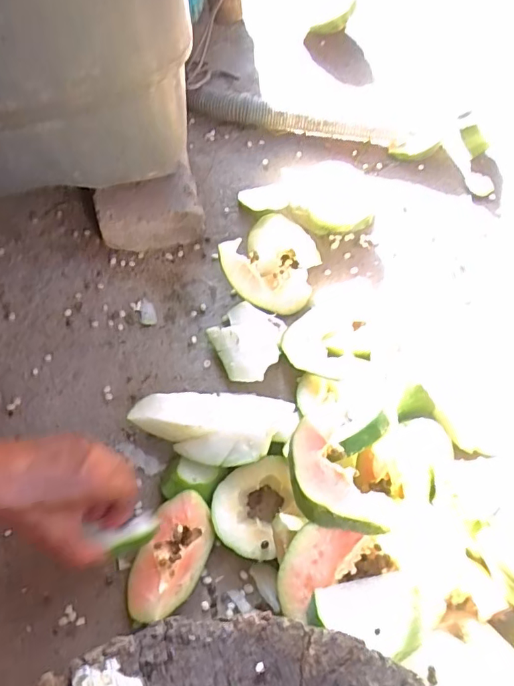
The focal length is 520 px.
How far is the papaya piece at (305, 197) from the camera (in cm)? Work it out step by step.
Opposite edges: (239, 201), (373, 196)
Physical size ≈ 15.6 cm
Size in the image = √((373 − 239)² + (201 − 196)²) = 134 px
Depth = focal length × physical size ÷ size in the image = 520 × 15.6 ÷ 134 = 60.5 cm
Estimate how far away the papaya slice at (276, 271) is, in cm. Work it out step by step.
Opposite edges: (253, 224), (306, 306)
Physical size ≈ 9.9 cm
Size in the image = √((306 − 253)² + (306 − 224)²) = 98 px
Depth = focal length × physical size ÷ size in the image = 520 × 9.9 ÷ 98 = 52.5 cm
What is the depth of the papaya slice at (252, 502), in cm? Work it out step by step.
Opposite edges: (241, 466), (271, 560)
Physical size ≈ 7.8 cm
Size in the image = √((271 − 241)² + (560 − 466)²) = 99 px
Depth = focal length × physical size ÷ size in the image = 520 × 7.8 ÷ 99 = 41.0 cm
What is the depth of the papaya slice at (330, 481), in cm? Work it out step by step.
Opposite edges: (292, 434), (385, 532)
Physical size ≈ 9.1 cm
Size in the image = √((385 − 292)² + (532 − 434)²) = 135 px
Depth = focal length × physical size ÷ size in the image = 520 × 9.1 ÷ 135 = 35.1 cm
